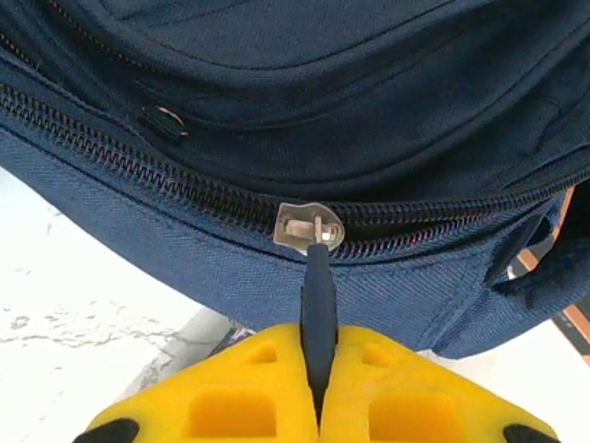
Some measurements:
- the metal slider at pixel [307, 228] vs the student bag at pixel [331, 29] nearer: the metal slider
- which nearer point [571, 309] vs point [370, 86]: point [370, 86]
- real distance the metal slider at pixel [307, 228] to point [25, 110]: 0.062 m
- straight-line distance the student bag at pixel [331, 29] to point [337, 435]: 0.120 m
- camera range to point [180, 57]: 0.135 m
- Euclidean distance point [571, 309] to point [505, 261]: 0.167 m
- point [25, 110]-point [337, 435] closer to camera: point [337, 435]
